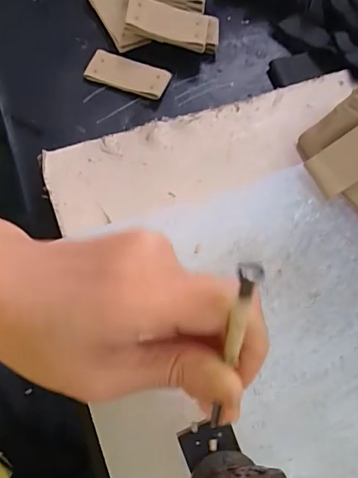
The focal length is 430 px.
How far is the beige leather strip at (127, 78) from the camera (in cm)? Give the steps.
Opposite edges: (88, 63), (166, 88)
True span: about 6.4 cm
Span in the image = sqrt((166 - 88)^2 + (88 - 63)^2) = 82 px
Depth = focal length * true span / span in the image = 430 * 6.4 / 82 = 33.6 cm
